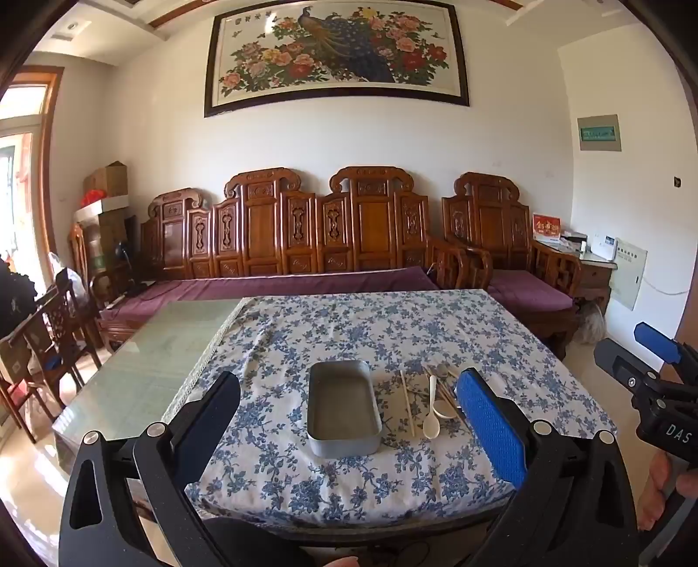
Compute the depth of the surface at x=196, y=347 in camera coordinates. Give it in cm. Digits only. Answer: 69.3
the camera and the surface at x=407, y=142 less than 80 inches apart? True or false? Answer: True
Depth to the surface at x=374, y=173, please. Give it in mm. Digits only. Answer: 1535
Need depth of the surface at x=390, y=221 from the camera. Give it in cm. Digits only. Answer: 160.3
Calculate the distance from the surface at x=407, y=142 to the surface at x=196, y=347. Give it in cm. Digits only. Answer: 161.9
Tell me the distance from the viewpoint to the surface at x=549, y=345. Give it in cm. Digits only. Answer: 127.0
